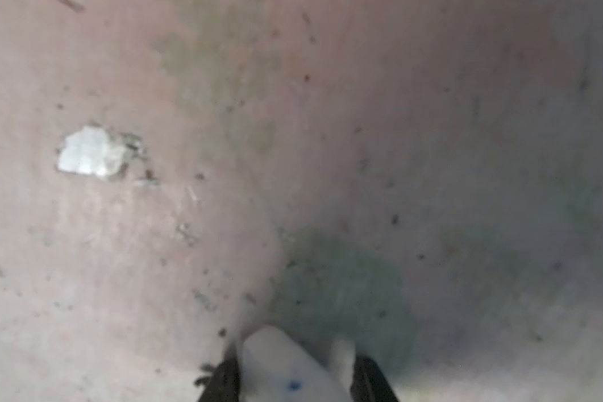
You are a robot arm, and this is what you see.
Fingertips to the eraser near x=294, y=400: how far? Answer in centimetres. I'd put it at 1.6 centimetres.
